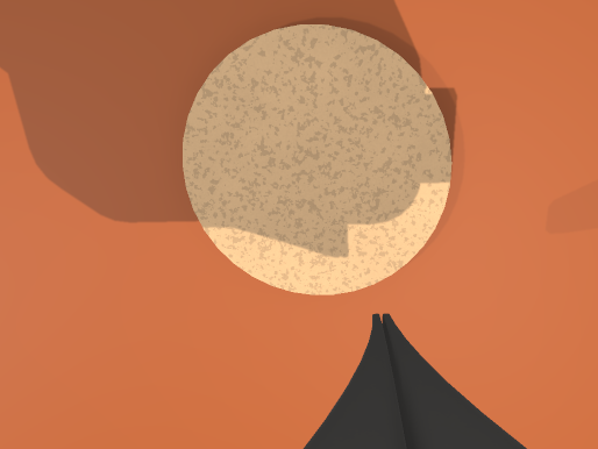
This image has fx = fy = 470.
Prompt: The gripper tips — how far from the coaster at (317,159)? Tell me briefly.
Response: roughly 6.8 centimetres

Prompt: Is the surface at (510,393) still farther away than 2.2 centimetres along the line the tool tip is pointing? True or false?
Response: true

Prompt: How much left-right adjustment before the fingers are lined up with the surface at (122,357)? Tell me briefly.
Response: For the surface at (122,357): 11.1 centimetres left.

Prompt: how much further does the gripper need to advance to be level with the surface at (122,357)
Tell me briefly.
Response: Approximately 5.0 centimetres.

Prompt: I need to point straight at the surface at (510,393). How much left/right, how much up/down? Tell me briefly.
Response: Approximately 6.7 centimetres right and 6.4 centimetres down.

